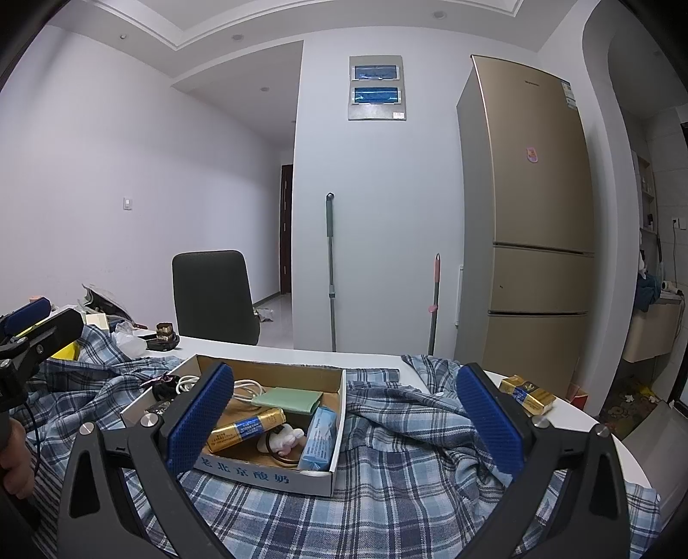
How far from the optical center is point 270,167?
11.915 feet

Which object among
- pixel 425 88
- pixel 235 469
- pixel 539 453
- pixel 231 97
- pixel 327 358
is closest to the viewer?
pixel 539 453

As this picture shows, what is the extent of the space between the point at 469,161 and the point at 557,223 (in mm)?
520

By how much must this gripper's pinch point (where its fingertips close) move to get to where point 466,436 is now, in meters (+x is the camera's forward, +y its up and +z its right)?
(0.074, -0.106, 0.117)

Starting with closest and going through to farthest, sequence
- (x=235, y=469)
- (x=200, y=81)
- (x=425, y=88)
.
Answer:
(x=235, y=469), (x=425, y=88), (x=200, y=81)

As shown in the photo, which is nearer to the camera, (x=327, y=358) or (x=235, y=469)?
(x=235, y=469)

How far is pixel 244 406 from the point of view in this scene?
0.31 metres

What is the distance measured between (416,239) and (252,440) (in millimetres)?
1269

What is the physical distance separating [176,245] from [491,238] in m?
2.33

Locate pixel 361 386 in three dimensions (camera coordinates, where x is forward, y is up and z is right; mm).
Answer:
(376, -148, 28)

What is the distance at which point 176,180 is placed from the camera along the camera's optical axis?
1860 millimetres

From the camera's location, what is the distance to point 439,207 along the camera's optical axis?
1286mm

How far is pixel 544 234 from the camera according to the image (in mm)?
756

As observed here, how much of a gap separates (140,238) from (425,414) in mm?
2160

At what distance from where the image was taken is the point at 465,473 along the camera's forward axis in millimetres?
176

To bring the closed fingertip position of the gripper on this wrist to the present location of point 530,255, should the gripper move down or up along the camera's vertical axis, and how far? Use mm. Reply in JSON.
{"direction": "up", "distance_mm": 154}

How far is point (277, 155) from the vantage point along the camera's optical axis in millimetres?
3832

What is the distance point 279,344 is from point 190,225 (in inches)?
56.13

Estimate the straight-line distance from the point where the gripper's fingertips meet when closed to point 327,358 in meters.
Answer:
0.38

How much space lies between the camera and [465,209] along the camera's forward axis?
3.985ft

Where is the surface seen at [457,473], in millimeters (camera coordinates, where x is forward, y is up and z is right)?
(178, -168, 104)

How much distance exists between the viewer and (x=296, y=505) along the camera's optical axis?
0.17 meters

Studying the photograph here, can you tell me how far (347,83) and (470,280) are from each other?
1322 millimetres

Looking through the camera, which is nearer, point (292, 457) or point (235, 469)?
point (235, 469)

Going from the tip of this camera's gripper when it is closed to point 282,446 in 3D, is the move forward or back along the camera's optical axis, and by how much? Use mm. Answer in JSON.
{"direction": "forward", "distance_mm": 94}

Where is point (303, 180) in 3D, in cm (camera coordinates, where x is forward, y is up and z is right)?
(139.5, 60.0, -22.3)

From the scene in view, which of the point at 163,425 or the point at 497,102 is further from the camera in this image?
the point at 497,102
